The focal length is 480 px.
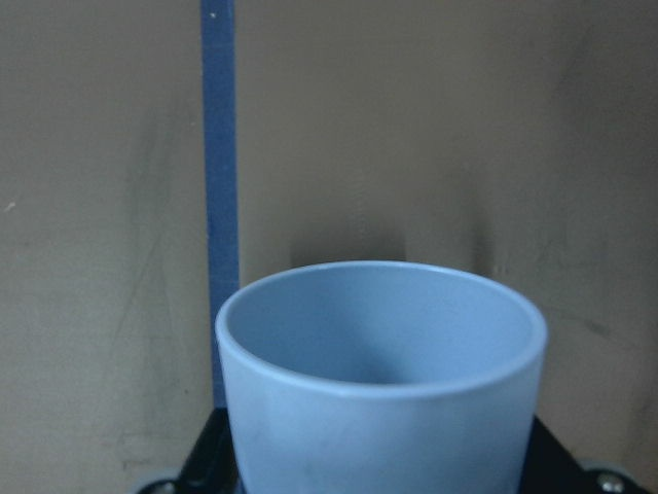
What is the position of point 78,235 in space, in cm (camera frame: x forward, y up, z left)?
(15.5, 0.4, 8.2)

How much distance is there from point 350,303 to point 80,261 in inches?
3.53

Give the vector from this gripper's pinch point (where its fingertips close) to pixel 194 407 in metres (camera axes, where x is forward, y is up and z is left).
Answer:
(0.005, 0.003, 0.059)

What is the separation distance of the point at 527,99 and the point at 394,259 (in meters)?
0.07

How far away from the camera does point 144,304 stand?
160mm

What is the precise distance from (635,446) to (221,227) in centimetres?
17.2

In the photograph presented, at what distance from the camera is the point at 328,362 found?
0.512 feet

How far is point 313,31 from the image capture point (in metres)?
0.15

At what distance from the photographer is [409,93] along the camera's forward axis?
0.15 m

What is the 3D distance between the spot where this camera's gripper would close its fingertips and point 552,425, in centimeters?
7.1

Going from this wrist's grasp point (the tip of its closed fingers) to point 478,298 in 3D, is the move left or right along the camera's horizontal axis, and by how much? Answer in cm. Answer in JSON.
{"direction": "right", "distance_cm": 3.8}

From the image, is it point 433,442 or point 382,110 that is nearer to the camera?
point 433,442

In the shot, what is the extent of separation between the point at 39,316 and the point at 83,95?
74mm

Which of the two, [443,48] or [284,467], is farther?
[443,48]

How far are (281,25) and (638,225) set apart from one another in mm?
139

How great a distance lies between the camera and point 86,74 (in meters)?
0.15

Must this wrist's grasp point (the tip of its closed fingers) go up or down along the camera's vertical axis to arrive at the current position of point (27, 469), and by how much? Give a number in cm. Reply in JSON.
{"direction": "down", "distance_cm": 2.0}

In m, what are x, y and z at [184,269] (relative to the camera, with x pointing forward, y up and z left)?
(0.159, -0.007, 0.049)

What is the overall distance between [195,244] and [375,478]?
0.10 meters

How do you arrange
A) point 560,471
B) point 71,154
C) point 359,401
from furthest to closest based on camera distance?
point 71,154 → point 560,471 → point 359,401

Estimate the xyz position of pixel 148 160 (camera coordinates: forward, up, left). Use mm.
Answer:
(153, 29, 58)

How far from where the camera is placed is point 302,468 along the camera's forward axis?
0.10 m

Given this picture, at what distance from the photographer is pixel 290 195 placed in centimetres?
15.7

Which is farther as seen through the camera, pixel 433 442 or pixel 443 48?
pixel 443 48

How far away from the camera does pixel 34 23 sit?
0.478 feet

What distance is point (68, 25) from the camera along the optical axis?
14.6cm

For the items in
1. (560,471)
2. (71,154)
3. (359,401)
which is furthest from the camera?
(71,154)
